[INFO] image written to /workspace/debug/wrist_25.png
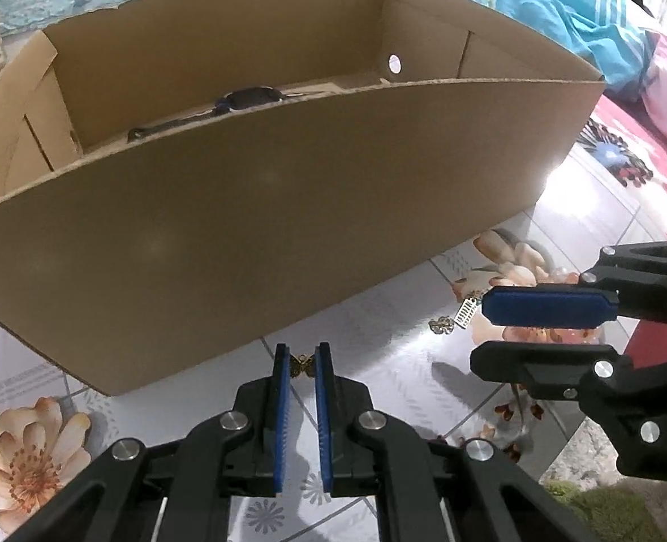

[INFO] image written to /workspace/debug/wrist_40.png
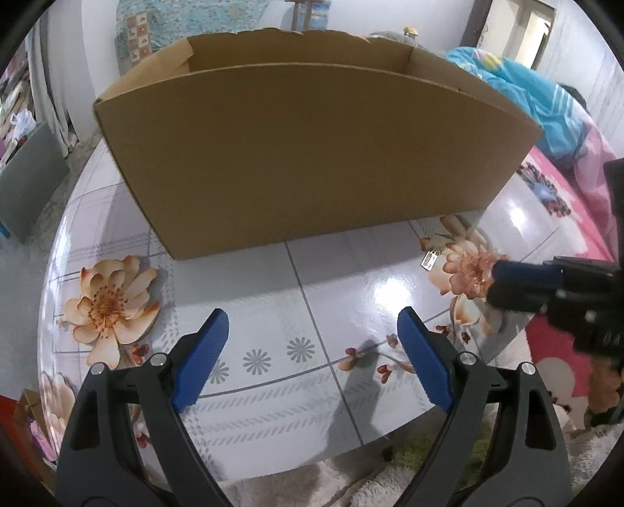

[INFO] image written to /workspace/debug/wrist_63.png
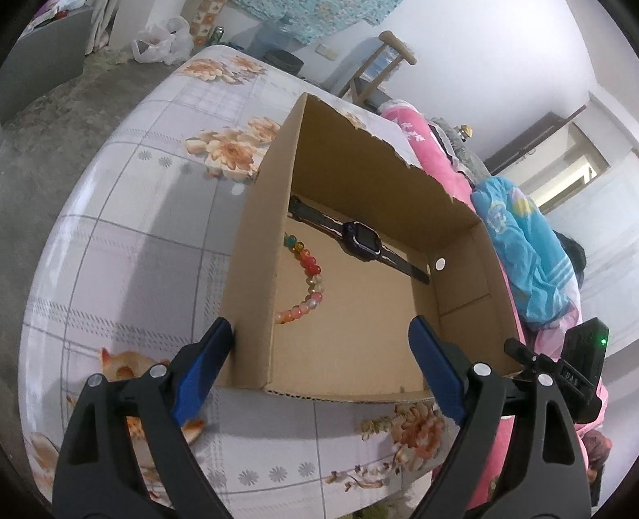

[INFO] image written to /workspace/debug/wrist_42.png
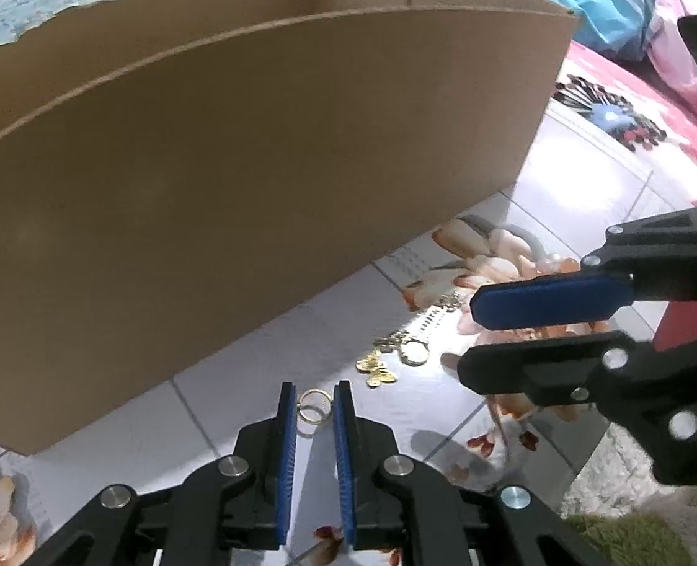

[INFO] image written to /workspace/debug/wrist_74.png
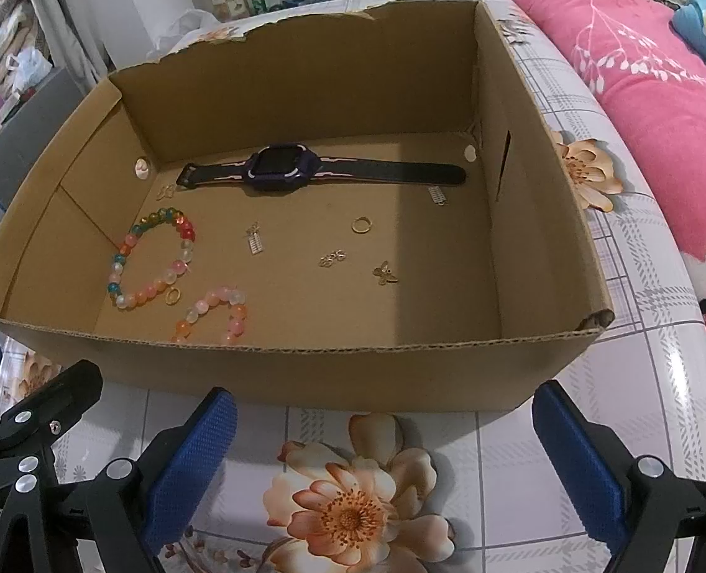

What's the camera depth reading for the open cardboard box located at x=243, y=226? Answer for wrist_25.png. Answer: Roughly 3.4 in.
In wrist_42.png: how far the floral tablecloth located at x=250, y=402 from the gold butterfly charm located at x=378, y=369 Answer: About 2.0 in apart.
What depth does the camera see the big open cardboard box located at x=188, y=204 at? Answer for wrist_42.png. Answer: Roughly 3.3 in from the viewpoint.
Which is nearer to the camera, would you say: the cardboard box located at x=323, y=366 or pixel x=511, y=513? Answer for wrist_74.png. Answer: That's the cardboard box located at x=323, y=366.
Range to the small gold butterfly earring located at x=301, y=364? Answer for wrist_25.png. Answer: It's roughly 5.8 in from the lens.
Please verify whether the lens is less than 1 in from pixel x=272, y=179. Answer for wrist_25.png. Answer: No.
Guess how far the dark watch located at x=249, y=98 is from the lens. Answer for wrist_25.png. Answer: It's roughly 9.4 in from the lens.
